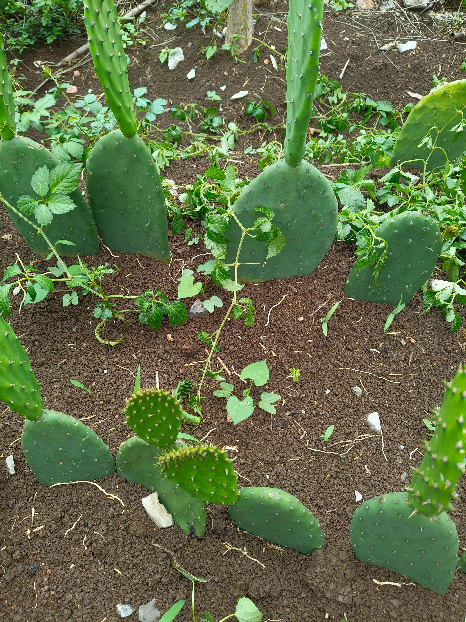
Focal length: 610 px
The real width of the small cactus pad planted in soil at [292, 217] is roughly 180 millimeters.
The straight-line distance between the green seedling sprout at [394, 313] and the thorny cactus segment at [127, 196] is 433 millimeters.
The thorny cactus segment at [127, 196] measures 109 millimeters across.
Lengthwise, the thorny cactus segment at [127, 196] comes in at around 189 millimeters.
The longest visible dimension of the green seedling sprout at [394, 313] is 62 millimeters.
